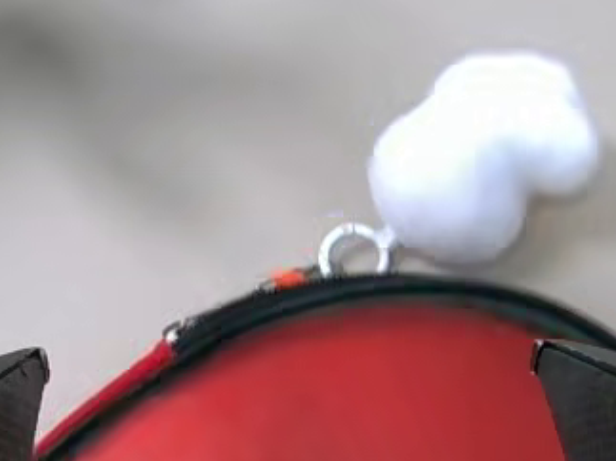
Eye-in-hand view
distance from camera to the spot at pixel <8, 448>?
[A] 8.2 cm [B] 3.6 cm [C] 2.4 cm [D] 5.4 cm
[A] 8.2 cm
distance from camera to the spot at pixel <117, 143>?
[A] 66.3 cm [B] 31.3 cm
[B] 31.3 cm
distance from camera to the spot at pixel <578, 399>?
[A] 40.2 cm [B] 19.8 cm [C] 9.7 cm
[C] 9.7 cm
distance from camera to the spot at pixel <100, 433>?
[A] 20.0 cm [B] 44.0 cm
[A] 20.0 cm
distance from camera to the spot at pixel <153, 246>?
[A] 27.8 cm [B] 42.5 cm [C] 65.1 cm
[A] 27.8 cm
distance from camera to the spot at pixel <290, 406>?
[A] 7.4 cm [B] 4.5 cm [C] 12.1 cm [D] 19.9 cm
[D] 19.9 cm
